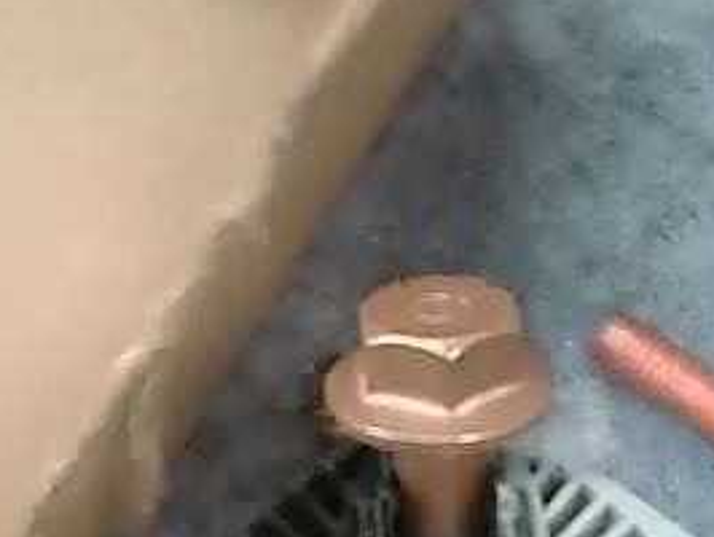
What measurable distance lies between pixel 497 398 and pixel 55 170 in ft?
0.356

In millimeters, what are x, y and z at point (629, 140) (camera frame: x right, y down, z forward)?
(41, -19, 178)

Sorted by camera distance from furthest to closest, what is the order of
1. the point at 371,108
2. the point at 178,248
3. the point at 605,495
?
the point at 178,248 → the point at 371,108 → the point at 605,495

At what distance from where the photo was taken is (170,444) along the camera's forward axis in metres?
0.184

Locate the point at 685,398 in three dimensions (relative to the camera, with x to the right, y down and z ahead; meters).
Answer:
(0.048, 0.019, 0.172)

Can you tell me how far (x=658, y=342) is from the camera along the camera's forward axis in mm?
175

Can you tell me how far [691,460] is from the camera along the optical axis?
0.178 meters

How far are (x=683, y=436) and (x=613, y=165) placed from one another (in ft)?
0.139

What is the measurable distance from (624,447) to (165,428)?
68mm

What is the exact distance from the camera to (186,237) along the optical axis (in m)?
0.196

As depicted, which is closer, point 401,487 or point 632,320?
point 401,487

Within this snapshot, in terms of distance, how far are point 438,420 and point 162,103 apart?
9.8 centimetres

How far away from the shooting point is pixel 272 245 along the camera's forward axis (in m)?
0.168

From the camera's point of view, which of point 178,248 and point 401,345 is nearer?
point 401,345

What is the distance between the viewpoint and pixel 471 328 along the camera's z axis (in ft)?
0.387

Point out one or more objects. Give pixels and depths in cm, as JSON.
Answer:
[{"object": "copper bolt", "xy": [436, 382], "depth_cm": 11.6}]

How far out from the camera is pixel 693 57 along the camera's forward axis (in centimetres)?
17.5

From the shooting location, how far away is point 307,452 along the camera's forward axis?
0.194 metres
